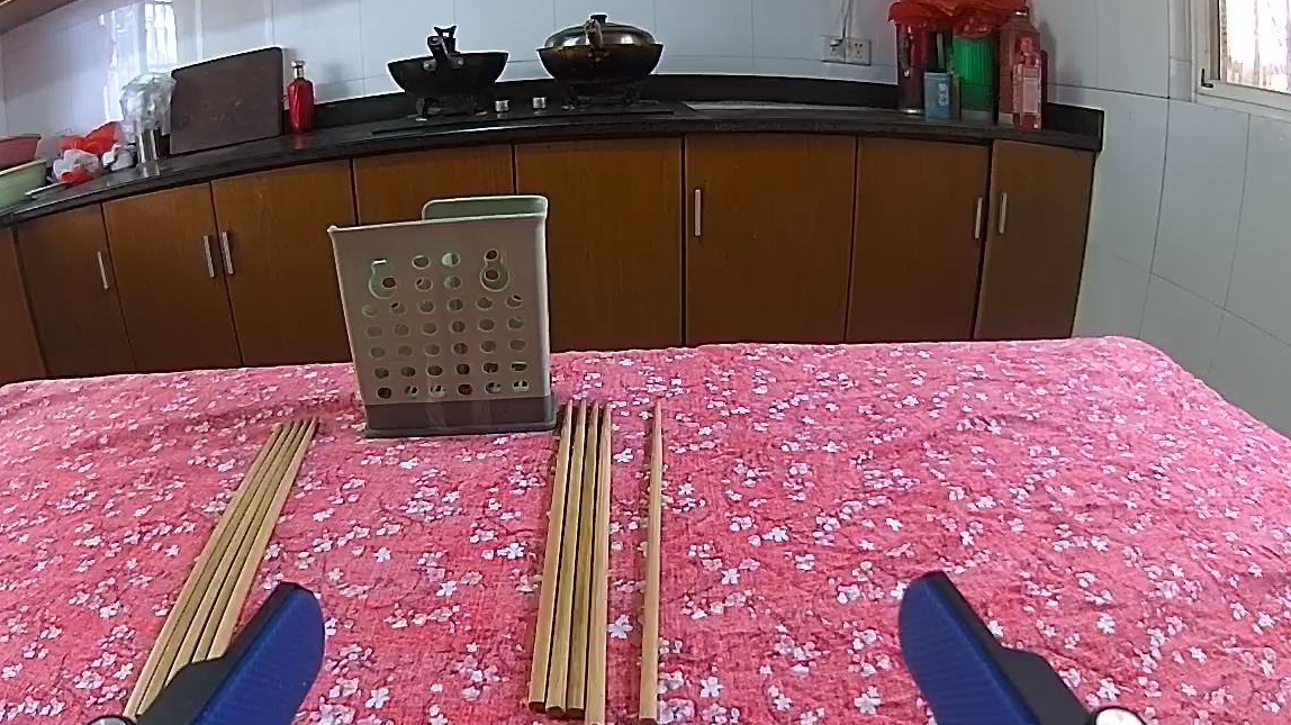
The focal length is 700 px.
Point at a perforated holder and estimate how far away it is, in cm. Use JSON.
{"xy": [448, 322], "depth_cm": 41.8}
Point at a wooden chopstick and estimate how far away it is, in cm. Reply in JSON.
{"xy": [655, 505], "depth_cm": 36.6}
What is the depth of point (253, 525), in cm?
34.2
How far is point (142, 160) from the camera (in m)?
1.812
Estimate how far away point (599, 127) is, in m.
1.462
